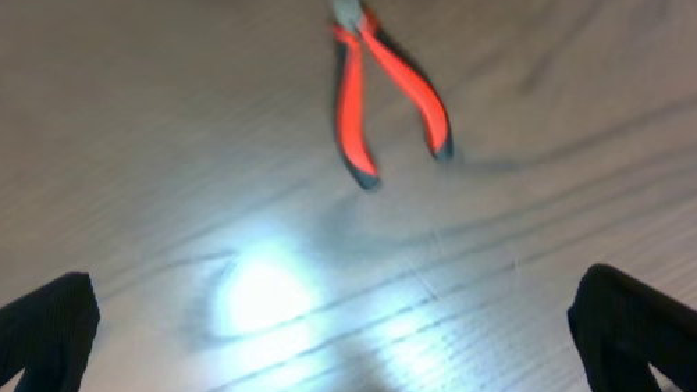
Is the gap between the fingertips and the red-handled pliers smaller than 20 centimetres? Answer yes or no. Answer: yes
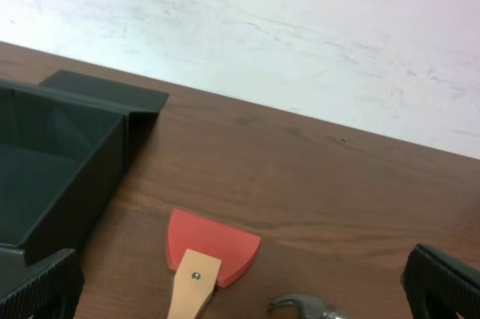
Is the gap between the fingertips and the orange-bladed scraper smaller than 8 centimetres? Answer yes or no. Answer: no
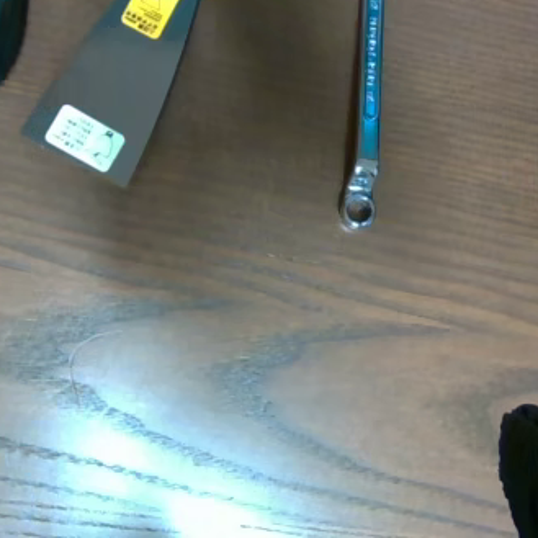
Is the gap between the fingertips and the putty knife at (x=97, y=113) smaller than 20 centimetres? Answer yes or no. Answer: yes
